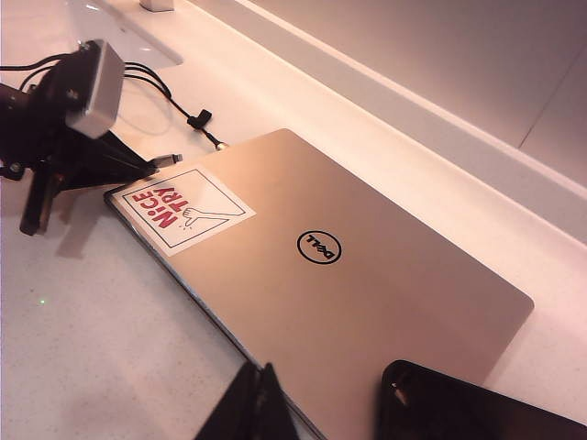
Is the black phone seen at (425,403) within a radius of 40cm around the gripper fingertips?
Yes
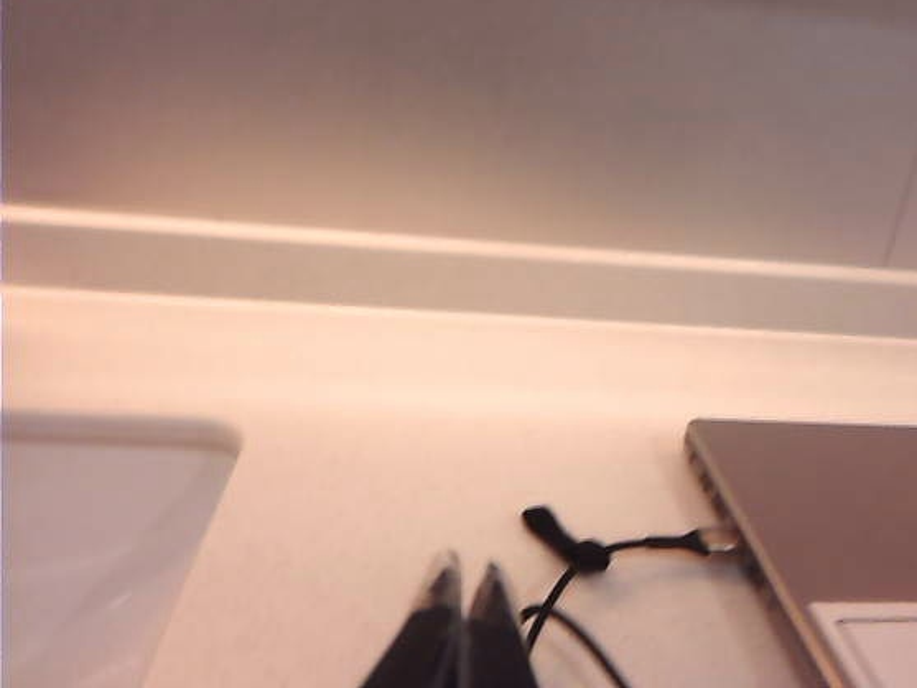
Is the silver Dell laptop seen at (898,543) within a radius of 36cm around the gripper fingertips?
Yes
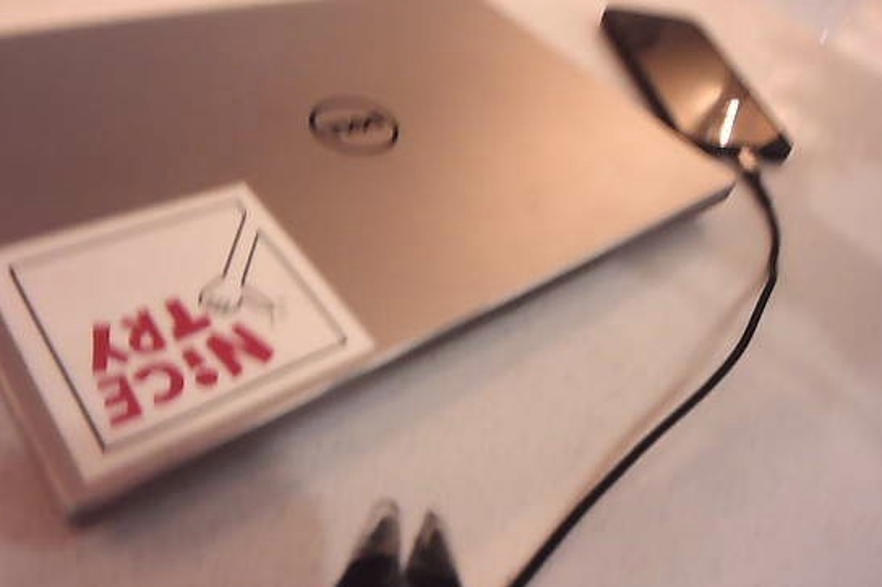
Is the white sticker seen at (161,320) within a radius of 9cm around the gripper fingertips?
No
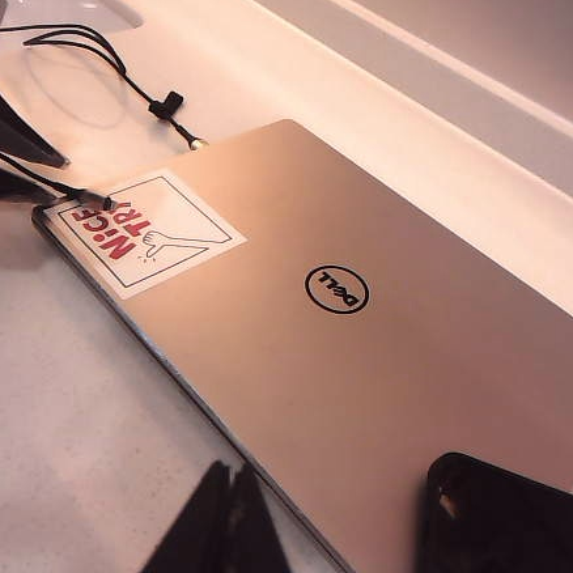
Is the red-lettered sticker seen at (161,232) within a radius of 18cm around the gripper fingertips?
No
